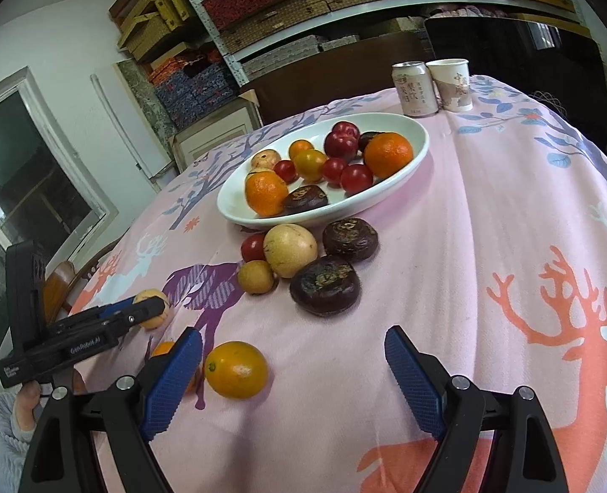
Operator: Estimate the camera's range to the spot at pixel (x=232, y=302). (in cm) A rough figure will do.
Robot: Somewhere near 22 cm.
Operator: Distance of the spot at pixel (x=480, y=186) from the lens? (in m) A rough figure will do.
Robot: Looks like 0.19 m.
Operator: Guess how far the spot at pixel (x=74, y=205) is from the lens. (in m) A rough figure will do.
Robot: The depth is 1.03 m.
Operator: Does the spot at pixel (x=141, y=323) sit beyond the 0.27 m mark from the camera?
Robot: No.
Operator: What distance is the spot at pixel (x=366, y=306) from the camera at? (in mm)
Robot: That's 161 mm.
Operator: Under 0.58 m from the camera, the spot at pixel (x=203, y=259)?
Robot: Yes.
